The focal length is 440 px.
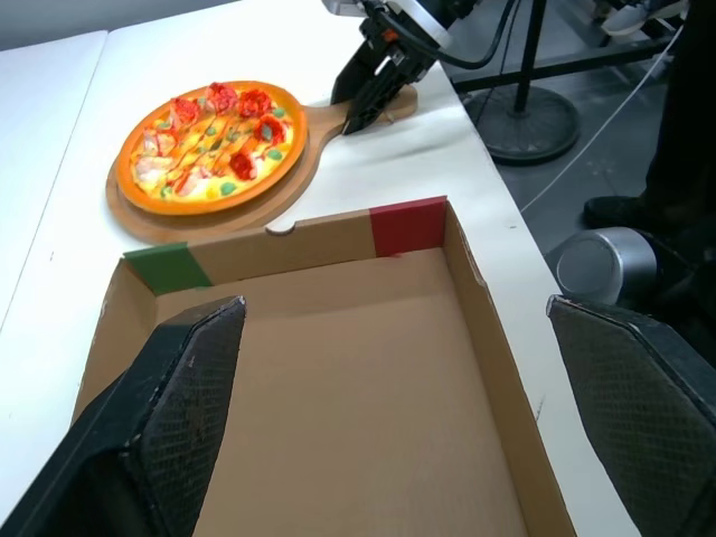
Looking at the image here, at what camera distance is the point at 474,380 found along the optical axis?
0.826ft

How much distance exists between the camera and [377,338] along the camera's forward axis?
0.274 metres

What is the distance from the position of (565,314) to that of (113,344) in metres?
0.264

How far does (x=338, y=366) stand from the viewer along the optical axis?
267 millimetres

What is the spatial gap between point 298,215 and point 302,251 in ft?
0.204

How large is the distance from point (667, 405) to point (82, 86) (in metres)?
0.634

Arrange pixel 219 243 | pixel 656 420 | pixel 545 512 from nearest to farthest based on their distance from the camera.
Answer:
pixel 656 420, pixel 545 512, pixel 219 243

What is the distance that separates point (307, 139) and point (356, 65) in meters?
0.078

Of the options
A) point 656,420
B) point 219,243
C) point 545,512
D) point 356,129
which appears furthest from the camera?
point 356,129

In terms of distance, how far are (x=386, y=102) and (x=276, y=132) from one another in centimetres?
9.9

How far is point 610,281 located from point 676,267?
0.052 m

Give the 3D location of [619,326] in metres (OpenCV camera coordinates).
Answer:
(0.046, 0.009, 0.077)

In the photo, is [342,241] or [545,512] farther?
[342,241]

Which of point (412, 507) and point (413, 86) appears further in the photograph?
point (413, 86)

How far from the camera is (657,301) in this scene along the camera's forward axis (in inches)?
14.47

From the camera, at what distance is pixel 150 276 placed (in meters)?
0.304

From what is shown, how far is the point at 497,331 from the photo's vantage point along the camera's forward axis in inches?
8.83

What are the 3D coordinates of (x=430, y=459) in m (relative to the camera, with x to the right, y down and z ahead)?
(0.038, 0.098, 0.231)

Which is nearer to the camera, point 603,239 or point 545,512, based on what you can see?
point 545,512

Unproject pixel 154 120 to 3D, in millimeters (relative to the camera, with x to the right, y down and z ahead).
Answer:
(-185, -139, 401)

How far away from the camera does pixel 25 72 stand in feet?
1.835

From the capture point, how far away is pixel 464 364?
10.15 inches

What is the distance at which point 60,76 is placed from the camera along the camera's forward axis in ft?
1.774
